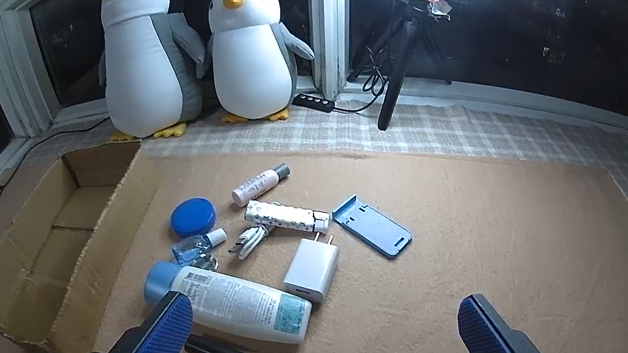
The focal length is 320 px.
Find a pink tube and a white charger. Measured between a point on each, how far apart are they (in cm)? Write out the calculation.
Pink tube: pixel (260, 183), depth ≈ 33.8 cm
White charger: pixel (311, 270), depth ≈ 25.3 cm
Offset across the image ≈ 9.6 cm
Depth offset = 33.8 - 25.3 = 8.5 cm
Straight-line distance = √(offset across the image² + depth offset²) = √(9.6² + 8.5²) = 12.8 cm
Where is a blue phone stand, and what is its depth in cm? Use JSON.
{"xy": [372, 226], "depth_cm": 30.7}
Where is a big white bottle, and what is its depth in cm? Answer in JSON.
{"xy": [230, 304], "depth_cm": 22.7}
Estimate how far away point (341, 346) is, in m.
0.229
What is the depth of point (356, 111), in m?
0.471
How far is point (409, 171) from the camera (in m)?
0.371
